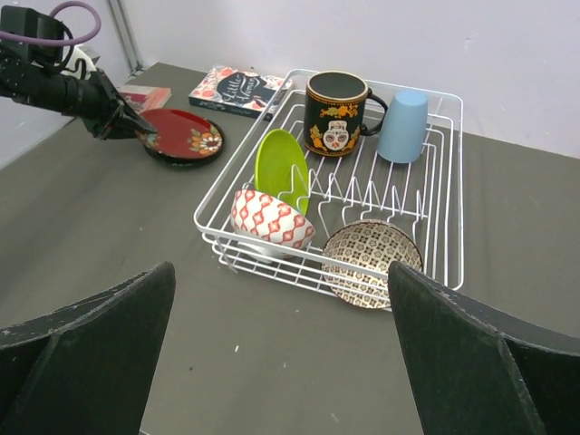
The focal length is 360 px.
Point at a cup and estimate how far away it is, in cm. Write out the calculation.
Position in the image: (337, 95)
Edge pixels: (342, 155), (348, 74)
Span in pixels = sqrt((348 - 342)^2 + (155 - 74)^2) = 81 px
Real span ≈ 13.8 cm
Distance from the camera = focal length * real span / span in pixels = 360 * 13.8 / 81 = 61.3 cm
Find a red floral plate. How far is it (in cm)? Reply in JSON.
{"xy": [186, 140], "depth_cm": 66.2}
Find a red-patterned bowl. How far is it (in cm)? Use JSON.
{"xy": [260, 217], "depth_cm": 41.2}
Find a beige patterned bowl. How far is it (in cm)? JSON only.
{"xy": [372, 244], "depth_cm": 40.1}
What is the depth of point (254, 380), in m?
0.408
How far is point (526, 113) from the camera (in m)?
0.665
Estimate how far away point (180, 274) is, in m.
0.500
